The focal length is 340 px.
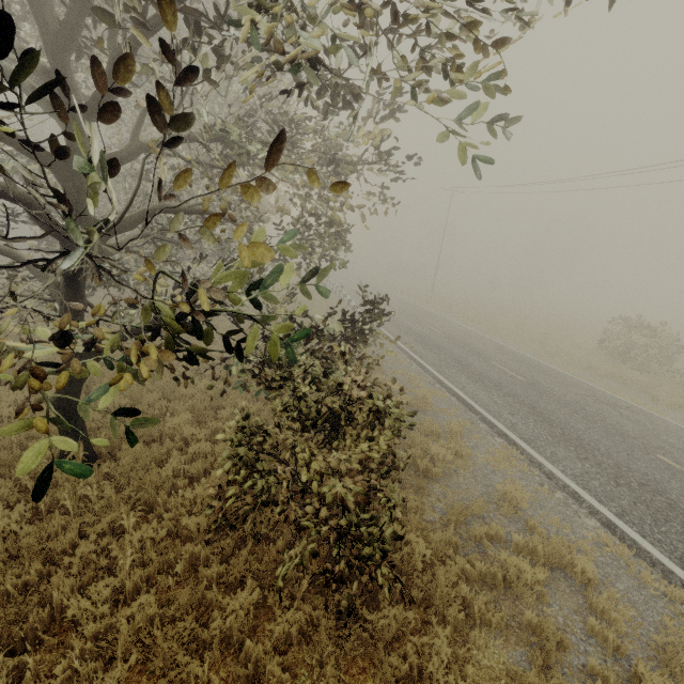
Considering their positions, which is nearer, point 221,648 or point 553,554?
point 221,648

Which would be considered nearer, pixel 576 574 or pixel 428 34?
pixel 428 34

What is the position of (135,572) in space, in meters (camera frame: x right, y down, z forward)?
(-3.04, 3.39, 5.04)

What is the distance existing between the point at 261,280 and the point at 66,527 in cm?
599

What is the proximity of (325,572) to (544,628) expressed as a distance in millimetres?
2870

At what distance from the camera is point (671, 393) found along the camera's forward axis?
15898 millimetres

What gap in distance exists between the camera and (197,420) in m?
8.74

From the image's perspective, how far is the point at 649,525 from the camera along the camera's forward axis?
6.76 metres

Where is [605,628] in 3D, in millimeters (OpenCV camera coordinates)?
(3560, 3877, 4621)

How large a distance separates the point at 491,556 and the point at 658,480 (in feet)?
18.3

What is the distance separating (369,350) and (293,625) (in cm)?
1276

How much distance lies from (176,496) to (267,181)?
6394 millimetres

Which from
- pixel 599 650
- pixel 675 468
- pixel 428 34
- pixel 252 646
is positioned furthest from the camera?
pixel 675 468

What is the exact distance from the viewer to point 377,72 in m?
2.87

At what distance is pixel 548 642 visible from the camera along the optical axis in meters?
4.11

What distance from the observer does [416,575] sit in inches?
218

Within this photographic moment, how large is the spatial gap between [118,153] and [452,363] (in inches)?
539

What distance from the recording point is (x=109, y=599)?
4379 millimetres

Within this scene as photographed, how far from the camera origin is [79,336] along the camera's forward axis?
259 cm

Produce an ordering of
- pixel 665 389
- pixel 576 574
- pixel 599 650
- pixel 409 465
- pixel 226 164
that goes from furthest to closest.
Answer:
pixel 665 389
pixel 409 465
pixel 226 164
pixel 576 574
pixel 599 650

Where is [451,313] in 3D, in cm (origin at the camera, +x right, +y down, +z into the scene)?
(986, -255, 3078)

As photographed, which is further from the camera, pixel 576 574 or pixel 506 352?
pixel 506 352
